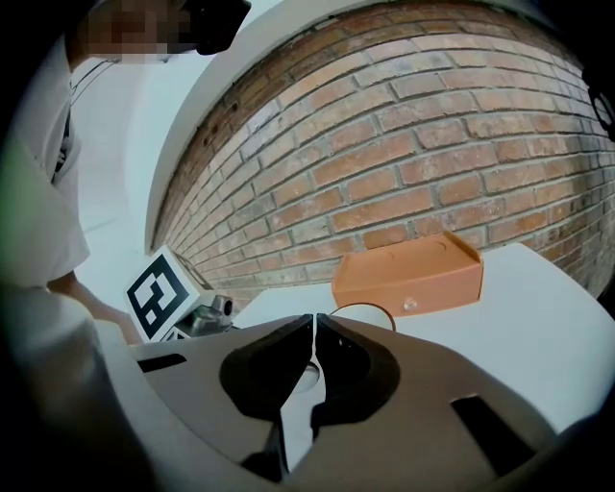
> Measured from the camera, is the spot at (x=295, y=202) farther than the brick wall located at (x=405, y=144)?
yes
